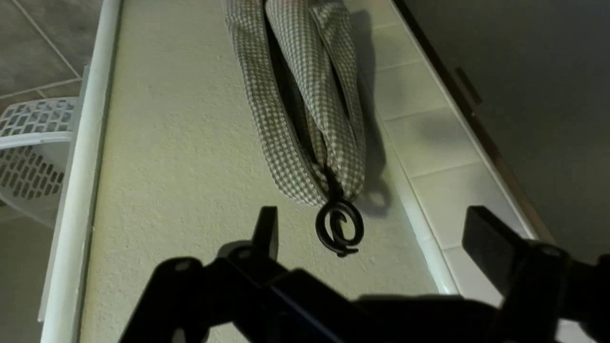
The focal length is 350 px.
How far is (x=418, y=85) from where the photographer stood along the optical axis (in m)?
0.561

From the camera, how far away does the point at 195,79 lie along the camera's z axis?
66.5cm

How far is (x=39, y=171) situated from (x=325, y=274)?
135.3cm

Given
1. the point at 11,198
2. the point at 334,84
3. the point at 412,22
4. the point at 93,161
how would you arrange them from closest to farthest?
the point at 334,84, the point at 93,161, the point at 412,22, the point at 11,198

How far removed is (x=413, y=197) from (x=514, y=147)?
23.0 cm

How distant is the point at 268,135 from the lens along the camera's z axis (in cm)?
44.4

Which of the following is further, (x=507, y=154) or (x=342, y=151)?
(x=507, y=154)

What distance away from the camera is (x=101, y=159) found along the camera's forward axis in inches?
23.04

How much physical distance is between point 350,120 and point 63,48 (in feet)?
3.507

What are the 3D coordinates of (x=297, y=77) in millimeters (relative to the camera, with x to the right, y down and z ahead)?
(-13, -129, 470)

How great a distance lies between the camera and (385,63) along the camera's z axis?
59.4 cm

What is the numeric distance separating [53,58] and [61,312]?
97.4cm

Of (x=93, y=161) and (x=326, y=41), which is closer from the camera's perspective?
(x=326, y=41)

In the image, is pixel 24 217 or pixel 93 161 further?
pixel 24 217

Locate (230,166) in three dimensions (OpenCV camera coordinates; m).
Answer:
(-0.120, -0.012, 0.550)

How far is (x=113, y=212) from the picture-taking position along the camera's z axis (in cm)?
52.9

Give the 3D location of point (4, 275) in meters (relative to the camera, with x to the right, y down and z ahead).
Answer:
(-1.280, 0.431, 1.482)

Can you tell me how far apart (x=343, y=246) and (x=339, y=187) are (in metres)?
0.073

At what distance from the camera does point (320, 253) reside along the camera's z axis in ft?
1.505

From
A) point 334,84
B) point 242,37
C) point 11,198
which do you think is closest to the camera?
point 334,84

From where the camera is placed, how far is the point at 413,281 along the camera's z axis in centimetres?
42.7

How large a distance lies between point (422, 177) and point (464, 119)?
0.120m

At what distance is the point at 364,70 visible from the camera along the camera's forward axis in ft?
1.938
